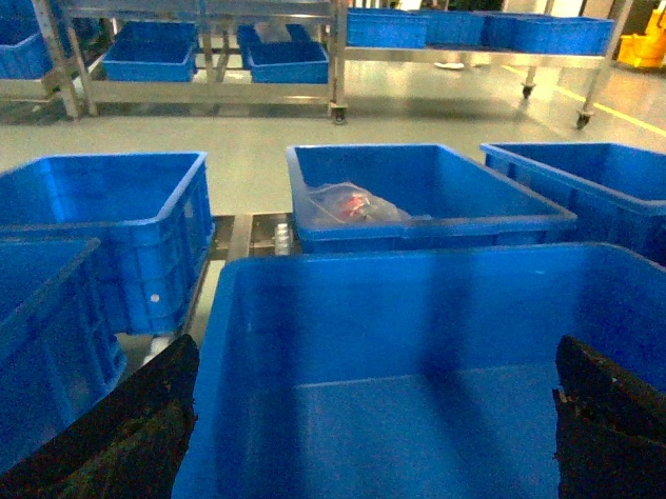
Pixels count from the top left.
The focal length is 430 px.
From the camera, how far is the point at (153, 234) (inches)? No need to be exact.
It's 20 in away.

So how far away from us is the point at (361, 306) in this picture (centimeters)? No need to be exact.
Estimated at 41 cm.

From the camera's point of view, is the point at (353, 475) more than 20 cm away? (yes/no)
Yes

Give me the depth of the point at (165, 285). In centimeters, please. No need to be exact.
Somewhere near 55 cm.

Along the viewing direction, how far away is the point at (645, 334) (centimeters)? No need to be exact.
41 cm.

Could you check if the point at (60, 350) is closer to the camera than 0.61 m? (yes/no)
Yes

